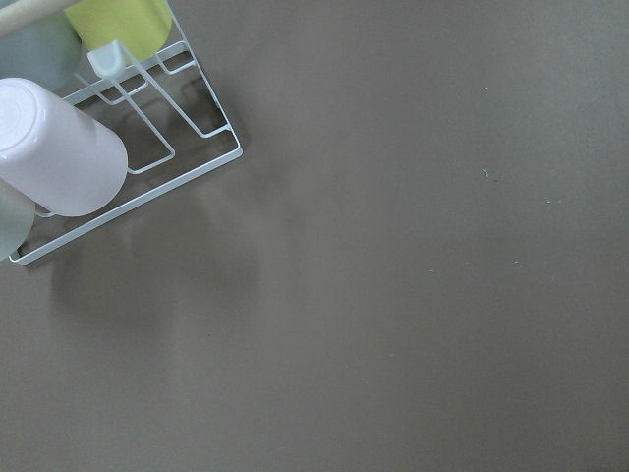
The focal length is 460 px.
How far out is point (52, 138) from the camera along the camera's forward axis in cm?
27.9

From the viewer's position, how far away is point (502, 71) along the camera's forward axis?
44.4 centimetres

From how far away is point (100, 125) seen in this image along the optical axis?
33.2 cm

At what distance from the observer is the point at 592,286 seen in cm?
39.3

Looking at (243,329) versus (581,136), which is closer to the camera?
(243,329)

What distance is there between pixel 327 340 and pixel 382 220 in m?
0.118

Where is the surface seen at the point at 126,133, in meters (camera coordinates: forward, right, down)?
(0.445, -0.184, -0.103)

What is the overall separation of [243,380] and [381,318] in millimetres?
129

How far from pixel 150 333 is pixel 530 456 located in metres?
0.331

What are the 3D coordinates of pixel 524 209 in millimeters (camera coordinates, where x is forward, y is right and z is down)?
(411, 188, -26)

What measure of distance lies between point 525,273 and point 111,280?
14.48 inches

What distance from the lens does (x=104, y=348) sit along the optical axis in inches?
15.76

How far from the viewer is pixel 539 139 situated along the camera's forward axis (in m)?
0.426

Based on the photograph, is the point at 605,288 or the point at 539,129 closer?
the point at 605,288

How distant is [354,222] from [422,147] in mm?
97

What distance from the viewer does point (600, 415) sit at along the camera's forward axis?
36.9 cm

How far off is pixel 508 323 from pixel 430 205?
121mm

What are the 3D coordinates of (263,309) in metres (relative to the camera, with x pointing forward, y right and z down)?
(0.402, -0.045, 0.062)

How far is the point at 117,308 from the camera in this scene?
408 millimetres

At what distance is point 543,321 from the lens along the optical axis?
0.388 m

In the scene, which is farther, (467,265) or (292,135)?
(292,135)
